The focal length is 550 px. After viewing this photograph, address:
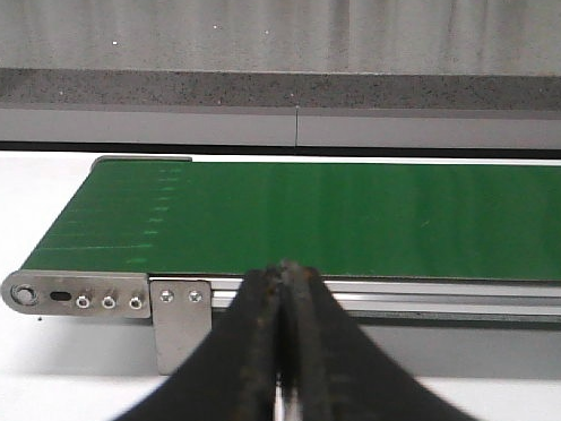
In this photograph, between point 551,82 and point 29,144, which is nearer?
point 551,82

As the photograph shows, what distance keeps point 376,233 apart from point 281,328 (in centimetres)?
24.8

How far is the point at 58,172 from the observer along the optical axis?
571mm

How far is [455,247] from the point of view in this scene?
1.099ft

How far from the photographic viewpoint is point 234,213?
37.2 centimetres

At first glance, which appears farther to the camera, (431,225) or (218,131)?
(218,131)

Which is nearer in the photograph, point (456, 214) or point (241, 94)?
point (456, 214)

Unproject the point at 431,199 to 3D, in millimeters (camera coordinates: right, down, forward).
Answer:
(105, -8, 388)

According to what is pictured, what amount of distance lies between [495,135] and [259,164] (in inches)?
12.10

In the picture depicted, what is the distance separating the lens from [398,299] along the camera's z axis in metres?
0.313

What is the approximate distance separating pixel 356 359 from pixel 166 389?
0.027 metres

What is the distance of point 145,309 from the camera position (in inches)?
12.33

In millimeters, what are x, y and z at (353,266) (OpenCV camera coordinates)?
(41, 32, 318)

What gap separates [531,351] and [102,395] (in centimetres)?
26.3

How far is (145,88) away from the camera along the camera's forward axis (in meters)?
0.577

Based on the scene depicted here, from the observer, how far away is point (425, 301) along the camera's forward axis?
31.3 centimetres

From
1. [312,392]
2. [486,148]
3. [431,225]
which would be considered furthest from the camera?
[486,148]

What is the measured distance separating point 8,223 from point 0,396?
20.3cm

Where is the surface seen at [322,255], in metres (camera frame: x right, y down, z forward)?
(0.025, 0.026, 0.328)

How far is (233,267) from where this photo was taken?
31.6 cm

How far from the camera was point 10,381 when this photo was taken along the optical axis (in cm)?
33.4

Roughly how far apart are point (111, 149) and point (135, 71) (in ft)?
0.328

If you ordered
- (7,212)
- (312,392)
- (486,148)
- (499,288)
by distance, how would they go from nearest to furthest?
1. (312,392)
2. (499,288)
3. (7,212)
4. (486,148)
